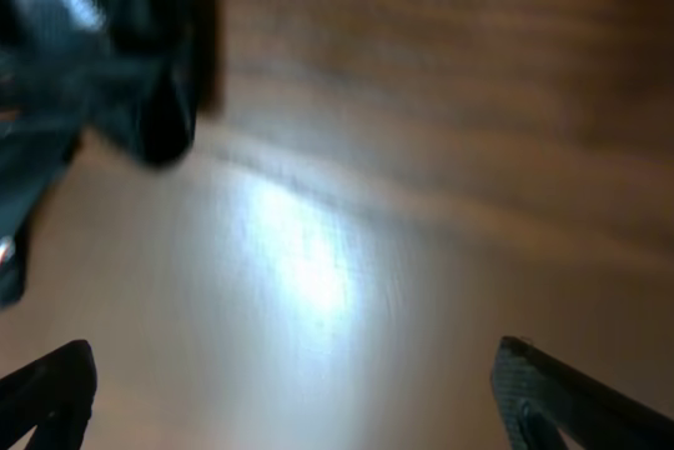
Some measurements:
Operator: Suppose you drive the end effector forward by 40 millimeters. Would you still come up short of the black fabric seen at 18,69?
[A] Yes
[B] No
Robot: [A]
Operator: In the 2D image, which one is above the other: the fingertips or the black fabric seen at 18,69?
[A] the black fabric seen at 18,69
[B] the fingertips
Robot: [A]
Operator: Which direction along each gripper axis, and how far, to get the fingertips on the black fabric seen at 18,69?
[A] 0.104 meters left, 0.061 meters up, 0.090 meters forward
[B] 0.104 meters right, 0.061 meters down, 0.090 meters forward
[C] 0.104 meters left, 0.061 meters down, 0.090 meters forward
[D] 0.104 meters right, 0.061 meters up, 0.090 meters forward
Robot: [A]
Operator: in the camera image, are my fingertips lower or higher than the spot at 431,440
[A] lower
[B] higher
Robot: [B]
